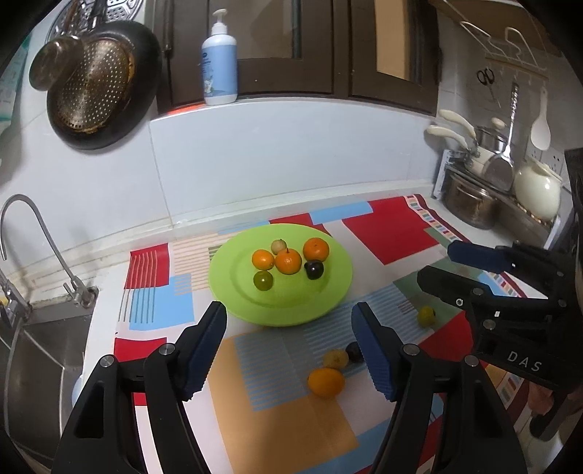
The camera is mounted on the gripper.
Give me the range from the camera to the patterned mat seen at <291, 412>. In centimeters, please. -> 18.7 centimeters
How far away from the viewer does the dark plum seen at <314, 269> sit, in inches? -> 12.7 inches
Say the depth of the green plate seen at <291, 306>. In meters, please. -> 0.291 meters
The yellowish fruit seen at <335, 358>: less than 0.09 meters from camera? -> No
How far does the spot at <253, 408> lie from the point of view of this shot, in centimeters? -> 19.0 centimeters
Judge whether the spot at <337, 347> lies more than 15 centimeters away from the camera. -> Yes
